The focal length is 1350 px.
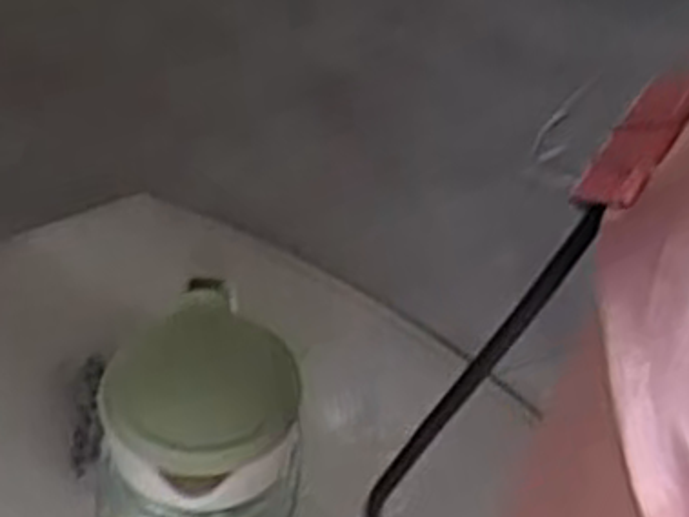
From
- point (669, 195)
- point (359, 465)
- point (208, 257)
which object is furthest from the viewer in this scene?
point (208, 257)

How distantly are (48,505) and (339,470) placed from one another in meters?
0.167

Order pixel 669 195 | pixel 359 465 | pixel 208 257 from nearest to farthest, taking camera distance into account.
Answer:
pixel 669 195 < pixel 359 465 < pixel 208 257

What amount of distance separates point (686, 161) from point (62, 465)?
54.7 centimetres

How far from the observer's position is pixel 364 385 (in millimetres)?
779

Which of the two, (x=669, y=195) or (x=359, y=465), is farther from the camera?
(x=359, y=465)

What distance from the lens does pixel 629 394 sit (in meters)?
0.301

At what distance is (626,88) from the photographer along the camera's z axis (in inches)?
101.38

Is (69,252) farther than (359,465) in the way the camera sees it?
Yes

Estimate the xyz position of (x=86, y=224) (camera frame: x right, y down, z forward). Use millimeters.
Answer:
(-173, -23, 899)

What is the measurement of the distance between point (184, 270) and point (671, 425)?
2.057 ft

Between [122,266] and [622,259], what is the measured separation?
62.6cm

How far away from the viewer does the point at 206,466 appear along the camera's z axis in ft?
1.631

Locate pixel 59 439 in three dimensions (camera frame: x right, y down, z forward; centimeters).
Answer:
(-16.8, 10.6, 77.9)

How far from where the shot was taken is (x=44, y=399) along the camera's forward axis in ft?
2.589

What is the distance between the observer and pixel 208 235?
0.899 metres

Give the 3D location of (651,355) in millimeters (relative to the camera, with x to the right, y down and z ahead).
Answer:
(66, 21, 298)

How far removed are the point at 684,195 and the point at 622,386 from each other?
0.141 feet

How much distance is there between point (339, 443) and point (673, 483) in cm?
46.2

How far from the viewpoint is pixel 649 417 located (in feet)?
0.982

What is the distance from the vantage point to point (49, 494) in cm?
75.6

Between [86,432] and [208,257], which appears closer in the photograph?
[86,432]

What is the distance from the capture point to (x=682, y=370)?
29.4 cm
